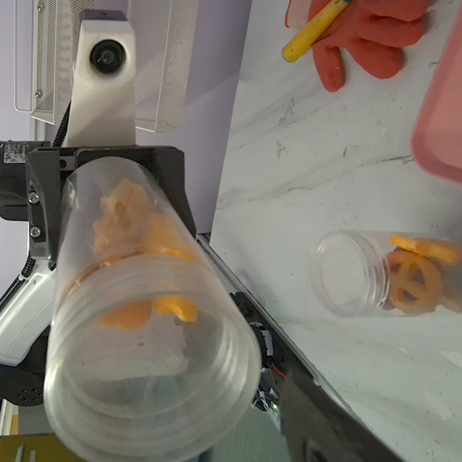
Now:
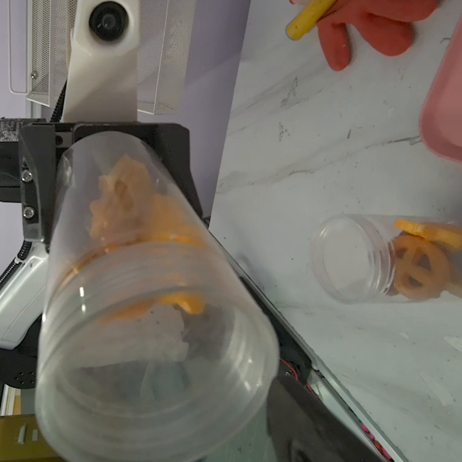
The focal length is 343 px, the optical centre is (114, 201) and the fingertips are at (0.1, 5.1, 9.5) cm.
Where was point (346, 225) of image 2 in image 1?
[342, 240]
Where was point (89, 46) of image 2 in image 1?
[90, 79]
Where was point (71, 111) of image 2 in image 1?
[74, 137]
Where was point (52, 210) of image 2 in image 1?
[58, 230]
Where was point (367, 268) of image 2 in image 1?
[363, 283]
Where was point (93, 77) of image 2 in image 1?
[94, 106]
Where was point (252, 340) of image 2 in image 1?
[237, 342]
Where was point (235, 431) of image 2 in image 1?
[227, 429]
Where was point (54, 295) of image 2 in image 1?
[61, 304]
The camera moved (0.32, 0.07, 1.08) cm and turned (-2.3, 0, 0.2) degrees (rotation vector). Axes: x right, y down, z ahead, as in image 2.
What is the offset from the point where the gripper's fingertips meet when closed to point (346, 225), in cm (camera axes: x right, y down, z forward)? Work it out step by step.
Match in image 1: (342, 240)
Lens distortion: small
With the camera's turn undone = (342, 240) rotated by (2.3, 0, -0.2) degrees = (341, 225)
Disparity in x = 341 - 346 = -5 px, too small to triangulate
Depth ≈ 26.4 cm
Right of the camera ≈ 17.9 cm
Down from the camera ≈ 1.7 cm
From the fingertips = (right, down, depth) - fingertips = (17.9, 1.7, 26.4) - (0.1, 5.1, 9.5) = (17.8, -3.4, 16.9) cm
Would the fingertips close on that exact spot? no
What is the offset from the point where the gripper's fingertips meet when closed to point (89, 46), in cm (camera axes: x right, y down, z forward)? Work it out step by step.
Match in image 1: (90, 79)
Lens distortion: small, but non-square pixels can throw off triangulation
Depth ≈ 19.1 cm
Right of the camera ≈ -1.4 cm
Down from the camera ≈ -8.0 cm
From the fingertips = (right, down, depth) - fingertips = (-1.4, -8.0, 19.1) - (0.1, 5.1, 9.5) = (-1.5, -13.1, 9.6) cm
Would the fingertips close on that exact spot? no
